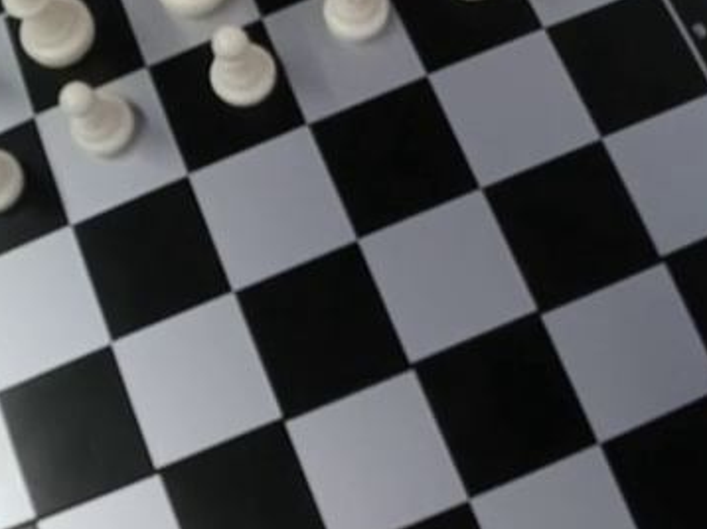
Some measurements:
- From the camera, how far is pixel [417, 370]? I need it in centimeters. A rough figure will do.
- Maybe 23 centimeters.
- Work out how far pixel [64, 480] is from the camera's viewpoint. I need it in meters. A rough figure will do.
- Pixel [64, 480] sits about 0.23 meters away.
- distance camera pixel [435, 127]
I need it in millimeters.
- The camera is 240 millimeters from pixel [435, 127].
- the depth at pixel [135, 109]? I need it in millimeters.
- Looks like 247 millimeters.
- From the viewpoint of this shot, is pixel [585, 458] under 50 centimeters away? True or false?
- True.
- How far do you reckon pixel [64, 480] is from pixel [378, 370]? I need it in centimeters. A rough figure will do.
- That's roughly 8 centimeters.
